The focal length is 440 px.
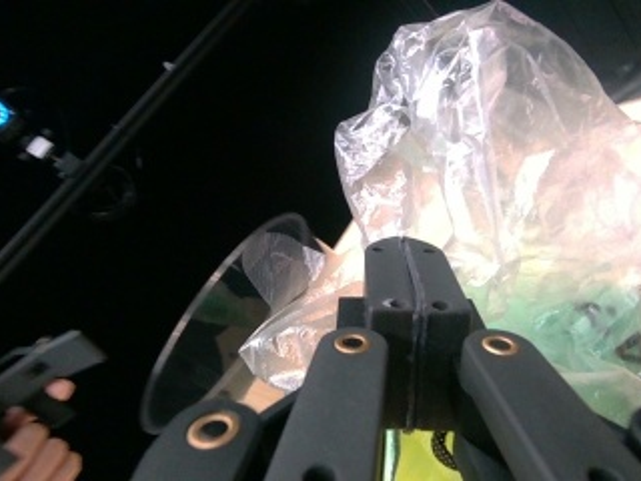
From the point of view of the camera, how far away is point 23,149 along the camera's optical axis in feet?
3.007

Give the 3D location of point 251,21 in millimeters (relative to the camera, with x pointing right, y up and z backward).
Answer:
(-173, 559, -1122)

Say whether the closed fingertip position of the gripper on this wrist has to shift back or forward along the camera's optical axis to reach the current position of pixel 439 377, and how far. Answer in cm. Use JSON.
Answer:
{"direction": "back", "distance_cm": 3.1}

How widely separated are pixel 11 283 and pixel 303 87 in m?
0.822

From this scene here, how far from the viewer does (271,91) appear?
116.9cm

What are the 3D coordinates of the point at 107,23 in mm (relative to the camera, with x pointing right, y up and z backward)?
(-455, 468, -969)

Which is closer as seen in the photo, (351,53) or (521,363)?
(521,363)

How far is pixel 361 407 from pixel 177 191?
42.98 inches

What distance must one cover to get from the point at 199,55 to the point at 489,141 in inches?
41.36

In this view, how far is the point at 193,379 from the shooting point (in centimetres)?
34.4

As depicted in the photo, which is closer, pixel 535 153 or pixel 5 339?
pixel 535 153

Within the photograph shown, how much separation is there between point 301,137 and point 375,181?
1.084 meters

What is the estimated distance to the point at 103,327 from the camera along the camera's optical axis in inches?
40.14

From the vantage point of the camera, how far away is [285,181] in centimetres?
120.9

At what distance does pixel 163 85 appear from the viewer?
102.1 centimetres

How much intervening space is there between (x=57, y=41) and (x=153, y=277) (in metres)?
0.533

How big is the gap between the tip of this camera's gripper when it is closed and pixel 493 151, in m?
0.070

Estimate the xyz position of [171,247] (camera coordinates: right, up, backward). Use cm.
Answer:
(-35.7, -1.7, -108.5)

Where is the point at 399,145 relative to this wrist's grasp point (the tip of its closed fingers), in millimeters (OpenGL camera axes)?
(14, 45, -63)

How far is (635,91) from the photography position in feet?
4.309

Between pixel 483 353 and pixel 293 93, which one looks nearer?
pixel 483 353

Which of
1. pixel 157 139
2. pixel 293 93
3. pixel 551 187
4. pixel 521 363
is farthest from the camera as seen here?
pixel 293 93

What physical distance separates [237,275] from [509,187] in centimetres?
26.1

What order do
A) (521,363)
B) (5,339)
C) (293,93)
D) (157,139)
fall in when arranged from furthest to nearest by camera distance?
(293,93) → (157,139) → (5,339) → (521,363)

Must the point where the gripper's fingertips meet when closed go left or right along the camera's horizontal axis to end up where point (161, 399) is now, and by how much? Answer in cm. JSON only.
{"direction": "left", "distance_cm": 13.5}

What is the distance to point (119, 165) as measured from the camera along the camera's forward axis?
1.012 metres

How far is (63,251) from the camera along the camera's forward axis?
0.972m
